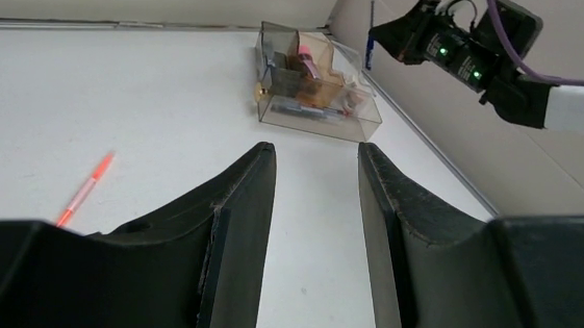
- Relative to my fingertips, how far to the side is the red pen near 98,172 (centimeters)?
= 28 left
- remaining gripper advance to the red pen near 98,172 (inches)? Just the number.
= 7
